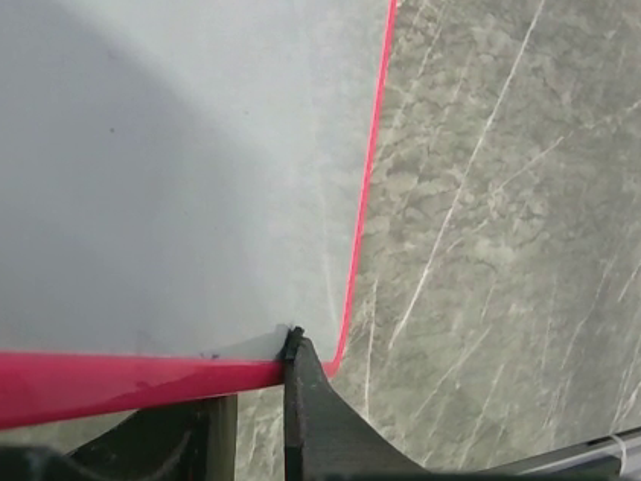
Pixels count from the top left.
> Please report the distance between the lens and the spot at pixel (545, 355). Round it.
around 20 inches
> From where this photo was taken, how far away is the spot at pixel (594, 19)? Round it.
around 19 inches
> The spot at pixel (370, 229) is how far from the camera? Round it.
around 14 inches
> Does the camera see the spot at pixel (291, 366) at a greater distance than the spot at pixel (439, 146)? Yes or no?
no
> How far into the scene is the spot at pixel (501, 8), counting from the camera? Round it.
around 16 inches
